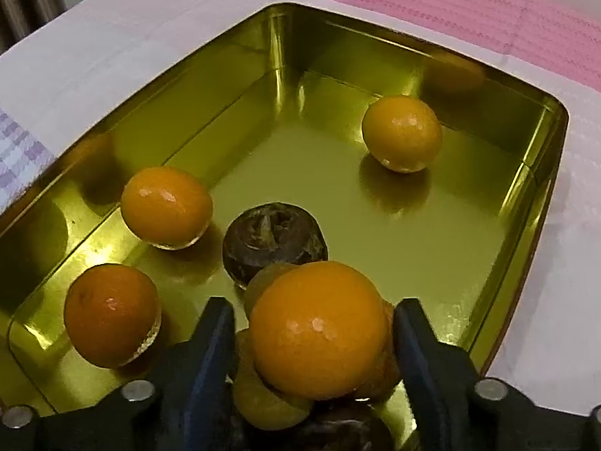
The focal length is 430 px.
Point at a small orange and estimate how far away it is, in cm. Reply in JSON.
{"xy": [164, 203], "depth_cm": 16.7}
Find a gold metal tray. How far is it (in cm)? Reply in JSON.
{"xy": [263, 111], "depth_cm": 24.0}
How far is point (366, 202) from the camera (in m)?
0.199
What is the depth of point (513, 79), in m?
0.184
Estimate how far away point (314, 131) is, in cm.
22.8
